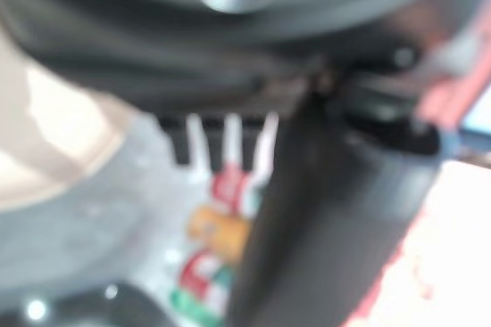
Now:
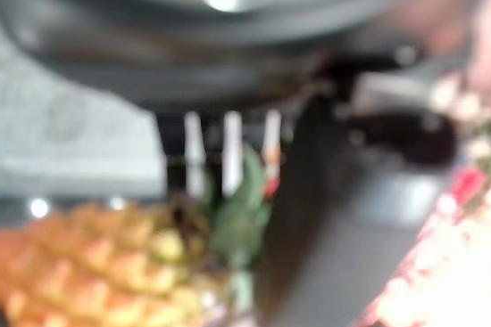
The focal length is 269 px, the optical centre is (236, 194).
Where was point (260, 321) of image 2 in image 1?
on the gripper
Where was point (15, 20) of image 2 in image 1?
on the gripper
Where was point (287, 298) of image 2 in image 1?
on the gripper
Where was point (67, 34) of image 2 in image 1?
on the gripper
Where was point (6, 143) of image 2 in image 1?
out of view
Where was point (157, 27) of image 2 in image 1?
on the gripper
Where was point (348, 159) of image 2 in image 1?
on the gripper
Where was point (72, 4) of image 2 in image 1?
on the gripper
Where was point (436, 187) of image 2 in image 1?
on the gripper
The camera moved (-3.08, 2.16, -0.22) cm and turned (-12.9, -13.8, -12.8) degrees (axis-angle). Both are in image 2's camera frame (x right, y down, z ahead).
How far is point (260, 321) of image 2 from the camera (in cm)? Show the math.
Same point in image 1: it moves with the camera, so can't triangulate
Estimated depth ≈ 8.0 cm
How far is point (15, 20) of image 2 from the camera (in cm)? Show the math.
Same point in image 1: it moves with the camera, so can't triangulate
Estimated depth ≈ 4.4 cm
